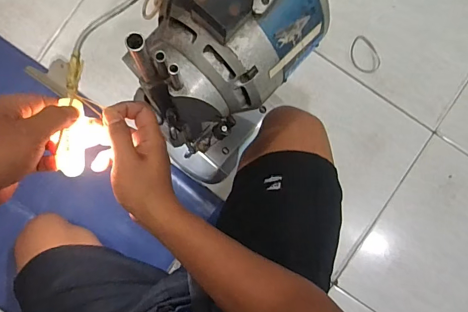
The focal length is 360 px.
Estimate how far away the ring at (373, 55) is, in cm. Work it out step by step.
Endpoints: (364, 36), (364, 73)
Actual span ≈ 8.3 cm
Span in the image = 73 − 36 = 37 px
Depth = focal length × actual span / span in the image = 360 × 8.3 / 37 = 80.8 cm
